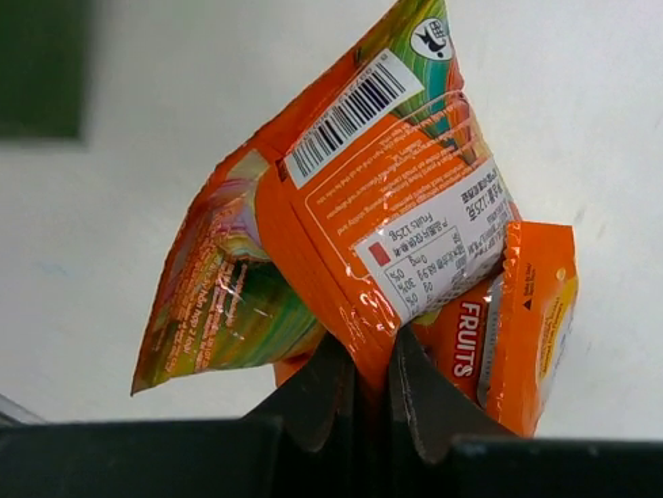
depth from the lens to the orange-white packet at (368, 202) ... 11.5 cm
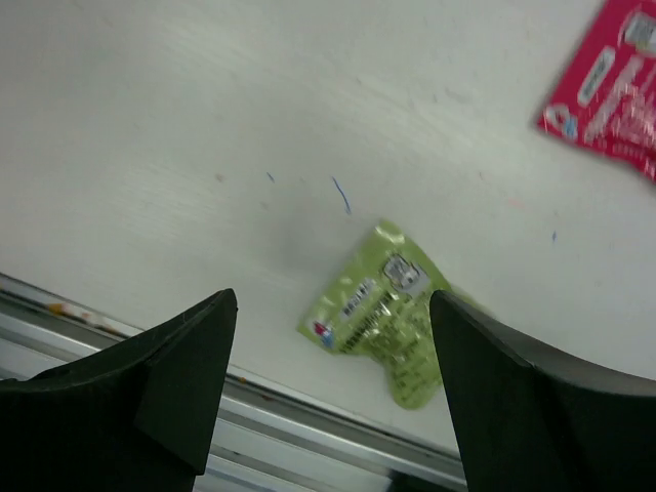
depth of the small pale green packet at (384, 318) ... 26.0 cm
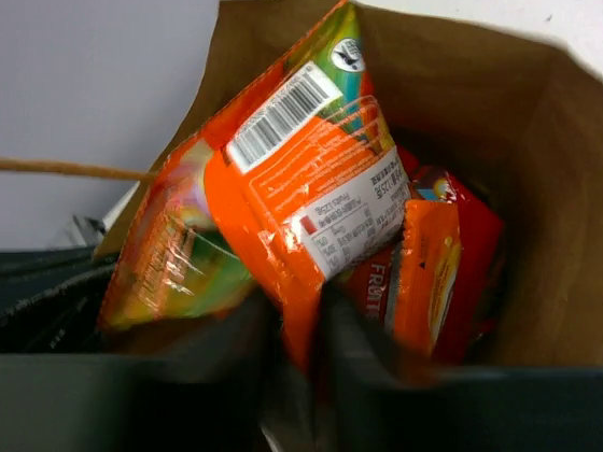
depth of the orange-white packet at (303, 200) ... 11.3 cm
